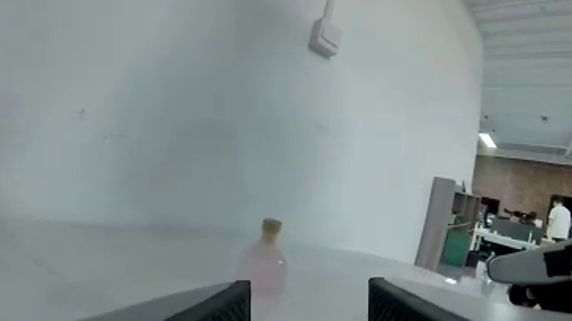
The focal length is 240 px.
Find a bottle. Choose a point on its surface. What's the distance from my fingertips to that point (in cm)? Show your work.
Where the fingertips would meet: at (321, 276), depth: about 11.0 cm
Bottle: at (265, 259), depth: about 34.1 cm
Ahead = object depth - fingertip depth = 34.1 - 11.0 = 23.1 cm
Right of the fingertips: about -6.8 cm
Down from the fingertips: about 8.5 cm
Distance = sqrt(ahead^2 + right^2 + down^2) = sqrt(23.1^2 + (-6.8)^2 + 8.5^2) = 25.5 cm
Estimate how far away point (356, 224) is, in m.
0.854
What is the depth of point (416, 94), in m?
1.021
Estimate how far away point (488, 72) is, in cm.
235.8
